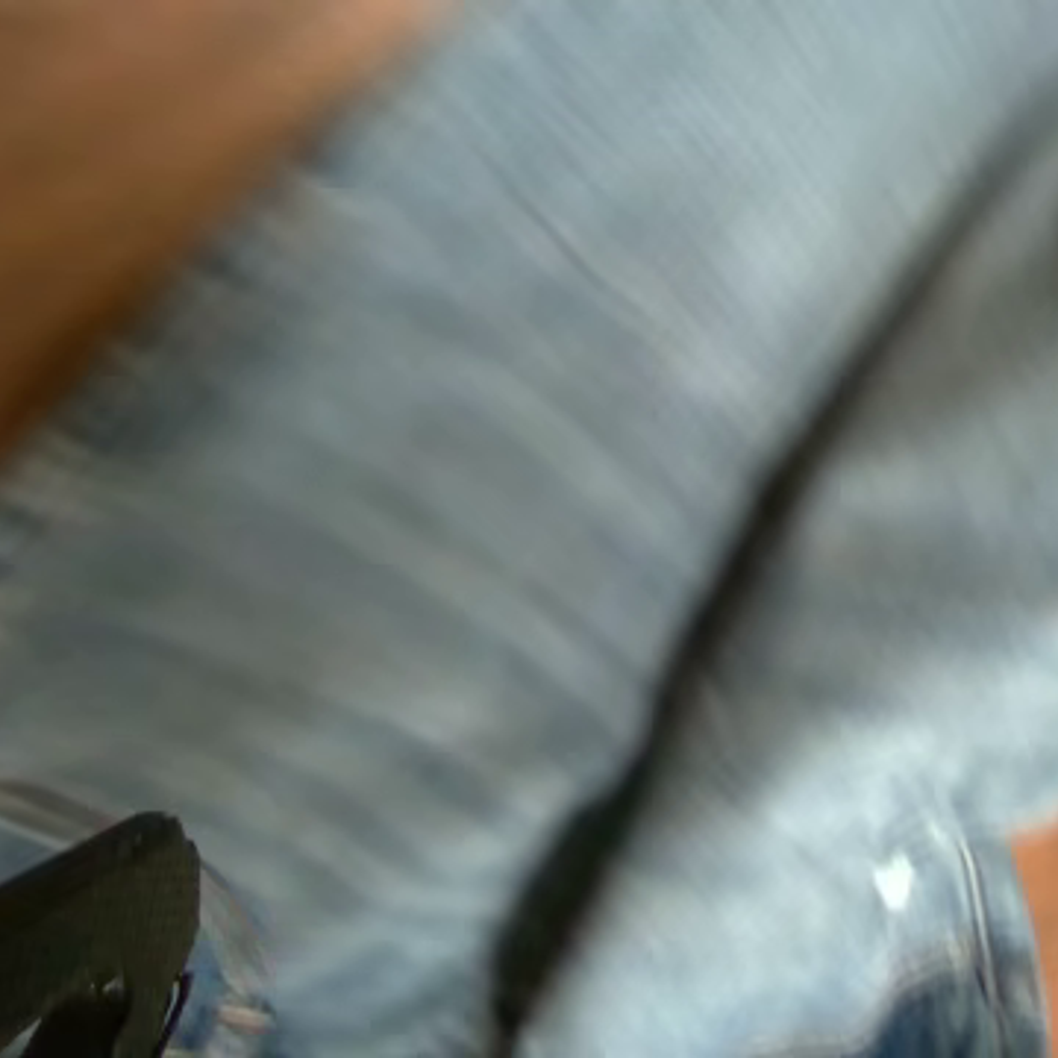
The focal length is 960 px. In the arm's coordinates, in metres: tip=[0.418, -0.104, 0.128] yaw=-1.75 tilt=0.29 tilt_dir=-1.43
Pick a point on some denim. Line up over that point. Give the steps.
Denim: pixel (977, 263)
Where the gripper would land: (492, 475)
Error right in the image ≈ 0.113 m
Error up in the image ≈ 0.046 m
Image right, in the arm's axes = (cos(yaw), sin(yaw)) = (cos(-1.75), sin(-1.75)) = (-0.178, -0.984)
Image up, in the arm's axes = (-sin(yaw), cos(yaw)) = (0.984, -0.178)
Move = error right × image right + error up × image up = 0.113 × (-0.178, -0.984) + 0.046 × (0.984, -0.178) = (0.025, -0.119) m
Target = tip + move = (0.418, -0.104) + (0.025, -0.119) = (0.443, -0.223) m
Distance to move = √(0.025² + (-0.119)²) = 0.122 m
Already lined up (within 0.02 m)? 0.122 ≥ 0.02, so no
